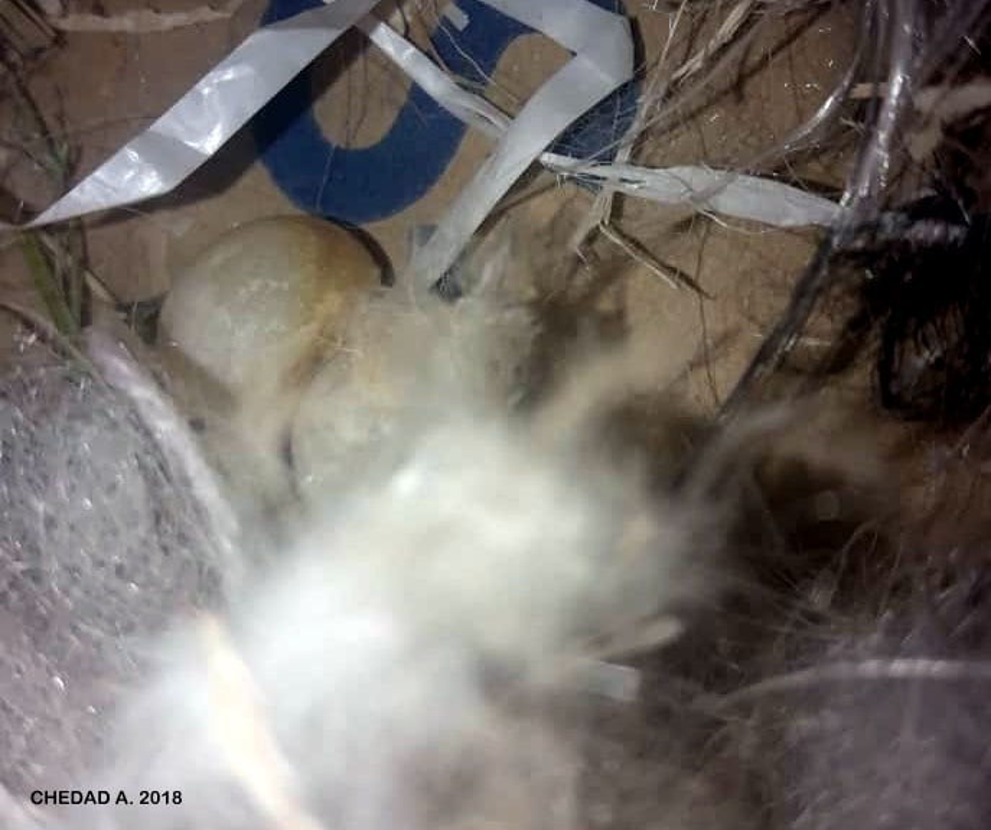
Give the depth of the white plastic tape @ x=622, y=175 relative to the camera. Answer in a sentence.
The z-distance from the camera to the white plastic tape @ x=622, y=175 is 5.9 inches.
